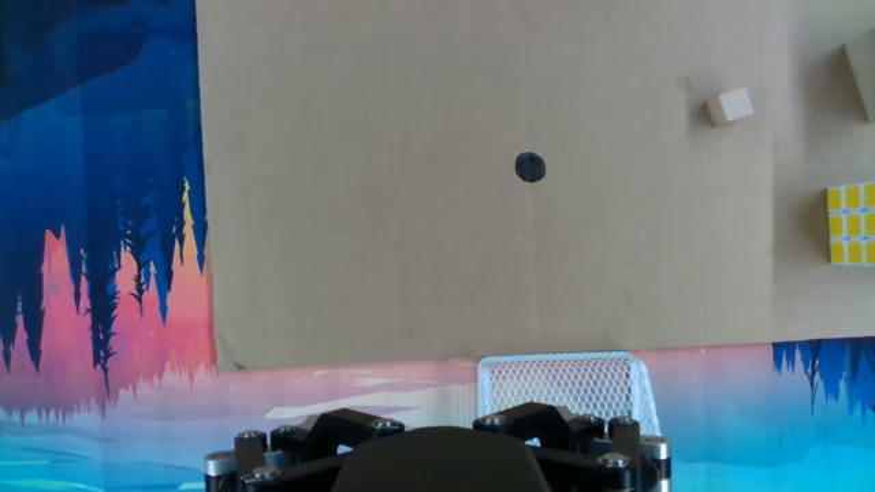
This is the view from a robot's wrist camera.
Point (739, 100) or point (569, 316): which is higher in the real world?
Point (739, 100) is higher.
